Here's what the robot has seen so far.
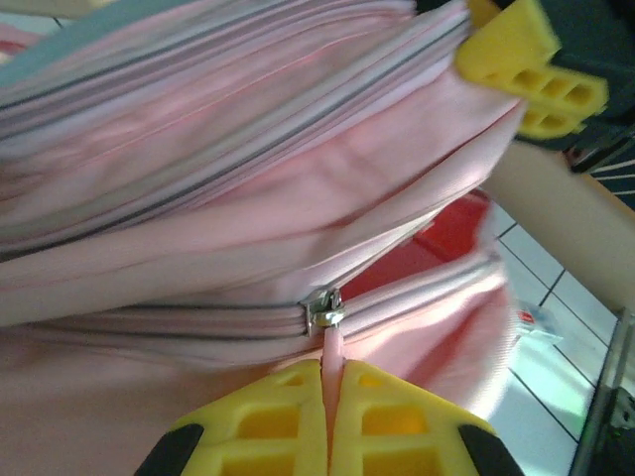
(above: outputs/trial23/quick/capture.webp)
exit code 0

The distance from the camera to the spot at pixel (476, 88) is 165 millimeters.
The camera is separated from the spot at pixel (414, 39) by 156 millimeters.
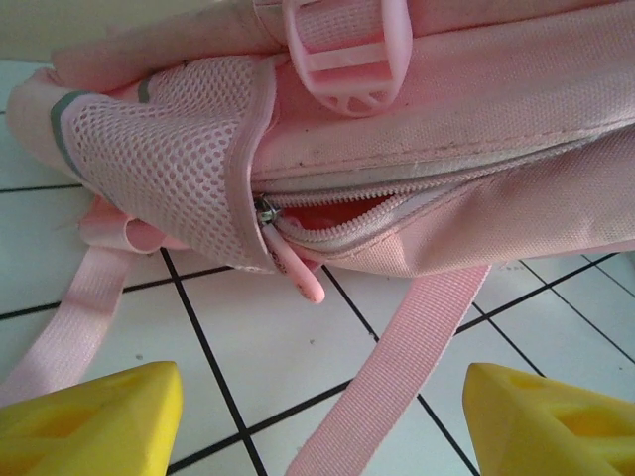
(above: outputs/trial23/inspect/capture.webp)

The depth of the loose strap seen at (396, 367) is 142 millimeters.
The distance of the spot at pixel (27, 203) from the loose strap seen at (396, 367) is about 245 millimeters.
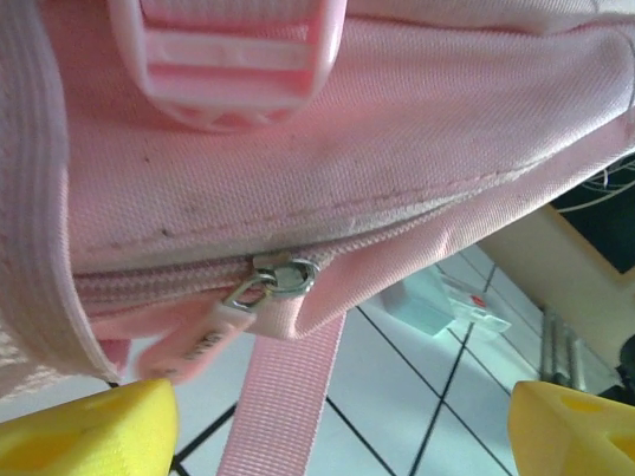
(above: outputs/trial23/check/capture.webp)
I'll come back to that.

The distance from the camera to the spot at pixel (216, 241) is 73 millimeters.
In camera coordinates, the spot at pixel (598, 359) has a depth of 705 millimeters.
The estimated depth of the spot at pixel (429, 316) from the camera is 401 millimeters.
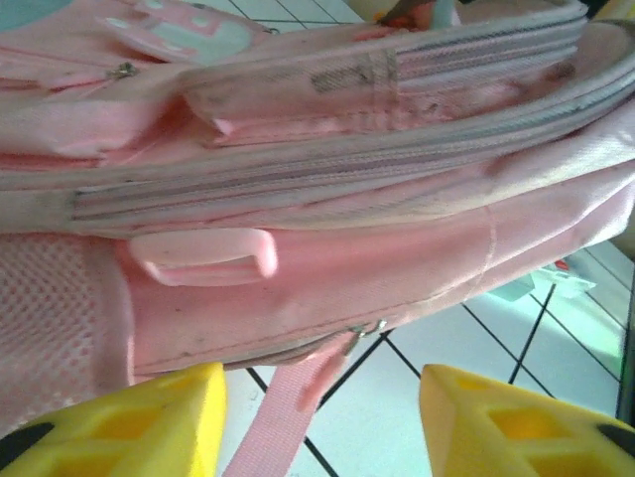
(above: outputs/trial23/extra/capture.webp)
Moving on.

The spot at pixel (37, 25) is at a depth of 239 millimeters.
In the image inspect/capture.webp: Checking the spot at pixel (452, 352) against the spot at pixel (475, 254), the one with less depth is the spot at pixel (475, 254).
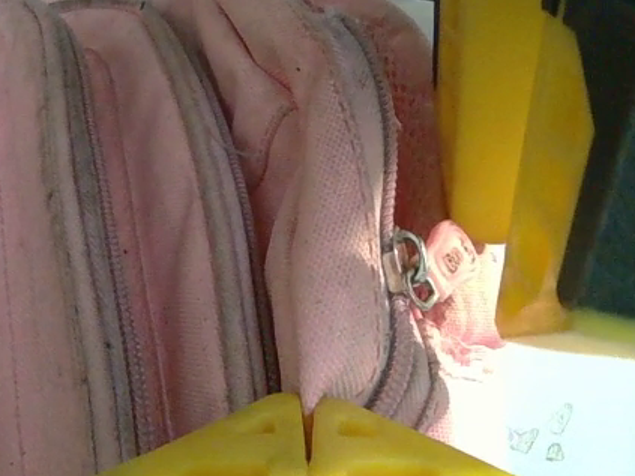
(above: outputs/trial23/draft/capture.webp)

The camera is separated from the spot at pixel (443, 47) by 129 millimeters.
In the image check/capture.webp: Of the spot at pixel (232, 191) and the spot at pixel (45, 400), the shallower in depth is the spot at pixel (232, 191).
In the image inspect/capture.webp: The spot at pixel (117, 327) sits 203 millimeters from the camera.
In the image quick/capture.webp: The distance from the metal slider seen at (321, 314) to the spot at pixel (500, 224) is 595 millimeters.
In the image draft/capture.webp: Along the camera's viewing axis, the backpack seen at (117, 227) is 125 millimeters out.
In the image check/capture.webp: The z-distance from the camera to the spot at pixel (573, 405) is 78 millimeters.
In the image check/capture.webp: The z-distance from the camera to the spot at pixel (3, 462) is 67 millimeters.
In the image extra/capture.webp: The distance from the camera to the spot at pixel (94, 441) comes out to 61 millimeters.
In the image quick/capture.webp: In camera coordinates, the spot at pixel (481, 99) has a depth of 161 millimeters.
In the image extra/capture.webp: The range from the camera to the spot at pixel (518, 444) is 60 millimeters.
